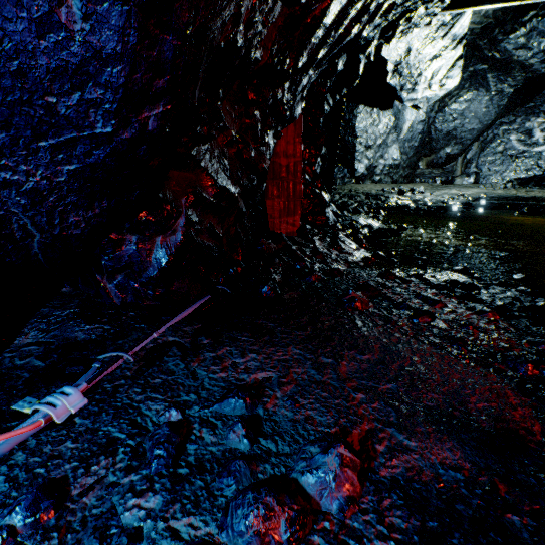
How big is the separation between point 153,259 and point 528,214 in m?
9.44

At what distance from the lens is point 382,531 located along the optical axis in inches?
49.5

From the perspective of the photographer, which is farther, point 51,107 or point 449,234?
point 449,234

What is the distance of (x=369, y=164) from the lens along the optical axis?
12.3 meters

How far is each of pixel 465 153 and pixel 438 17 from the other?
27.6ft

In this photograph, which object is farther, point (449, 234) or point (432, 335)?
point (449, 234)

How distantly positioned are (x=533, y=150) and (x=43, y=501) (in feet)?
51.4

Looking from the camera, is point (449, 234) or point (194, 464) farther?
point (449, 234)

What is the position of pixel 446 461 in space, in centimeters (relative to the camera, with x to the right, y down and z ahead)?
(80, 87, 154)

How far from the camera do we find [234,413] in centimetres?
180

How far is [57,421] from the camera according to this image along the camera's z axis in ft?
5.65

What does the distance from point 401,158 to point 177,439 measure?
13.9 meters

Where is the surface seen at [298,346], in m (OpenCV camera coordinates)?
(0.19, 0.56, 2.44)

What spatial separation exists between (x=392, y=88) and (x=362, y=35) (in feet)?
19.3

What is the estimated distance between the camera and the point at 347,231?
5911 mm

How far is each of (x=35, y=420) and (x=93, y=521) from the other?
2.45ft

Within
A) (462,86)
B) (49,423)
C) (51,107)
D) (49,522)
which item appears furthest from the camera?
(462,86)

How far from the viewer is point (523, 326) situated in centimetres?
290

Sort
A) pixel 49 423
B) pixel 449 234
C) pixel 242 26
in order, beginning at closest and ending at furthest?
1. pixel 49 423
2. pixel 242 26
3. pixel 449 234

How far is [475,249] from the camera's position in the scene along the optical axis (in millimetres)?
5424

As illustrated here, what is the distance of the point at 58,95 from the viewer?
147cm

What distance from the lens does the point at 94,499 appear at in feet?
4.40

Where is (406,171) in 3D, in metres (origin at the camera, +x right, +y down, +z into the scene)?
(5.51, -4.19, 13.47)
